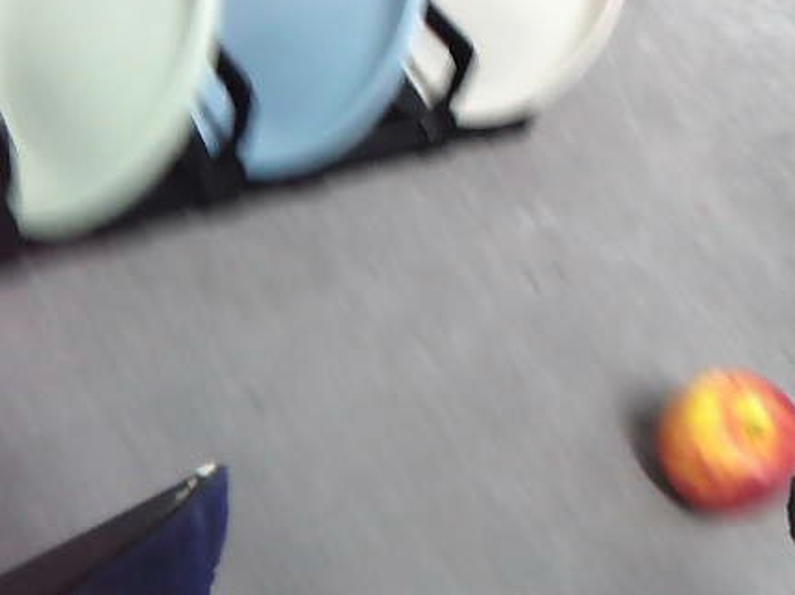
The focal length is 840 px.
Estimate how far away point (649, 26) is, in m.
0.797
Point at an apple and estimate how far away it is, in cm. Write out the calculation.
Pixel: (734, 438)
Edges: (673, 495), (779, 389)
Apparent size = sqrt((779 - 673)^2 + (495 - 389)^2) = 150 px
Real size ≈ 7.9 cm
Distance = focal length * real size / apparent size = 840 * 7.9 / 150 = 44.2 cm
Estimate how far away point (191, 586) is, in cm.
11.7
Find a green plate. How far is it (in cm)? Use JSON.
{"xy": [78, 45], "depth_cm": 41.9}
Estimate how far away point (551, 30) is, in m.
0.555
